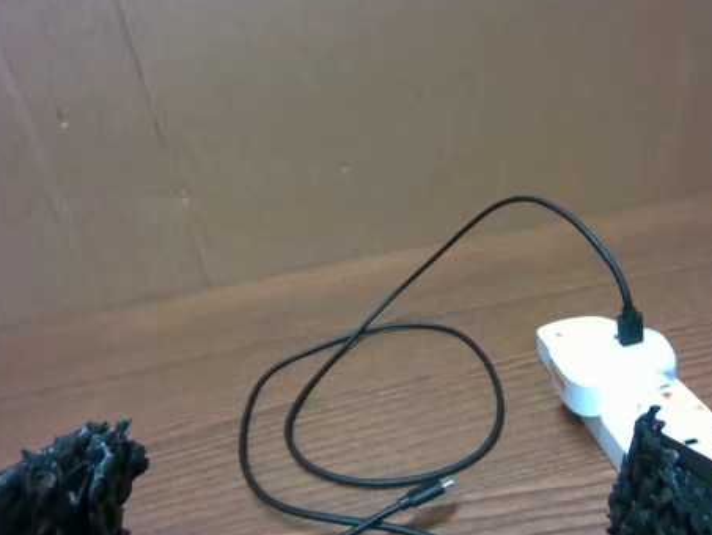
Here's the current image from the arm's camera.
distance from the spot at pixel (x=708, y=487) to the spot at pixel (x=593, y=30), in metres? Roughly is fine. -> Straight line: 0.59 m.
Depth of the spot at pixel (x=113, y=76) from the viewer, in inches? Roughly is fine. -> It's roughly 22 in from the lens.
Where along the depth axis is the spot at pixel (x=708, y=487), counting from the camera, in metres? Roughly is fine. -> Roughly 0.07 m from the viewpoint.
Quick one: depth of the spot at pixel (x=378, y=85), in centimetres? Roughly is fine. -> I'd say 56 cm.
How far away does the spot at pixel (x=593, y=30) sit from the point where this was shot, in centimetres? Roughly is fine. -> I'd say 54 cm.
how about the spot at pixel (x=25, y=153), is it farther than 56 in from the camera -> No
